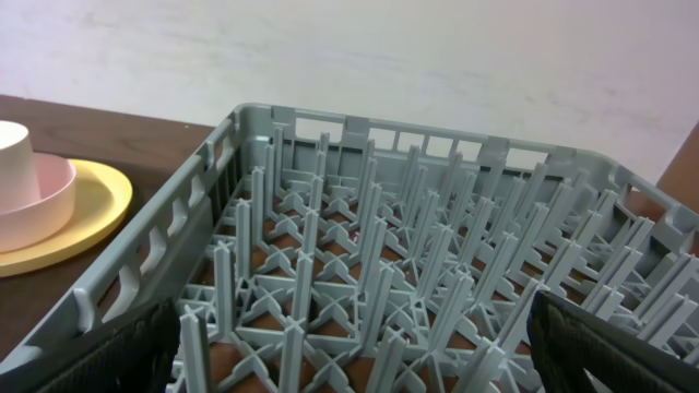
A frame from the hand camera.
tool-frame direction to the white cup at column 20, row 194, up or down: down
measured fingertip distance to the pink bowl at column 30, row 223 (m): 0.33
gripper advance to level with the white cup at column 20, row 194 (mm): 195
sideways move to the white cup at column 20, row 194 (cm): 28 to the left
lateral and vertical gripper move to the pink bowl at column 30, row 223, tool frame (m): 0.27 to the left and 0.07 down
